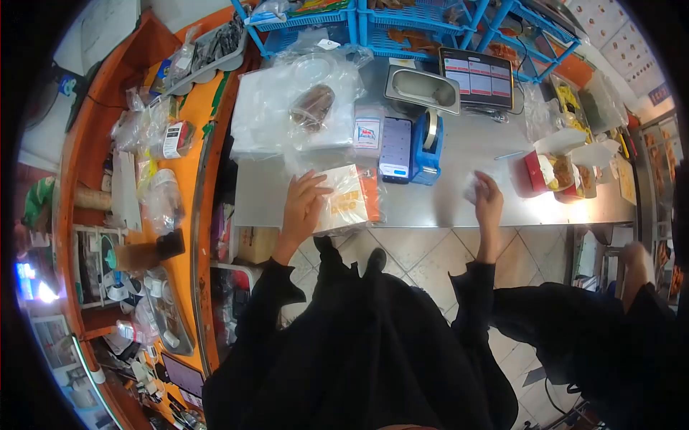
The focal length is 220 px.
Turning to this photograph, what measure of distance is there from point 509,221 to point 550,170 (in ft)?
0.68

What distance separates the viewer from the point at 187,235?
1.716 ft

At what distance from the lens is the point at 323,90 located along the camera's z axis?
437 millimetres

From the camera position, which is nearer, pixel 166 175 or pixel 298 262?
pixel 166 175

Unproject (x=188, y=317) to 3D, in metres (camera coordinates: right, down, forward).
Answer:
(-0.513, 0.318, 0.495)

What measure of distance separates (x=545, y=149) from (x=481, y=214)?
378 millimetres

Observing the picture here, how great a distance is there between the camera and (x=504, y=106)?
19.07 inches

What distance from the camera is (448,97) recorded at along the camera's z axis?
44.6cm

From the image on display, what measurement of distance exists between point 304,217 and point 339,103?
0.31 meters

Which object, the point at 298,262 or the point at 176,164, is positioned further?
the point at 298,262

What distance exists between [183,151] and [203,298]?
1.531ft

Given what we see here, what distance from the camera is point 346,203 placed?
1.299ft

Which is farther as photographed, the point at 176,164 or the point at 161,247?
the point at 161,247

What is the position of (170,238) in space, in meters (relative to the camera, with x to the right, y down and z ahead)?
(-0.834, 0.104, 0.754)

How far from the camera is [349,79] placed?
0.49m

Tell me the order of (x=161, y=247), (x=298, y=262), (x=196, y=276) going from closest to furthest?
1. (x=196, y=276)
2. (x=161, y=247)
3. (x=298, y=262)

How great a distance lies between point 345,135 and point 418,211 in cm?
28.4

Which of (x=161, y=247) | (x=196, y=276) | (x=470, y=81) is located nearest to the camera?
(x=470, y=81)

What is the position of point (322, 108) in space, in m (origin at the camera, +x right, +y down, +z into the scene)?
(-0.064, -0.228, 0.427)

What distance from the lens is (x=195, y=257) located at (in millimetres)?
527

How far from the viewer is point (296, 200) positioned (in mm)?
359

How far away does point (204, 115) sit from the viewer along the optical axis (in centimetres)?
54.6

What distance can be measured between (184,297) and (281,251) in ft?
1.53
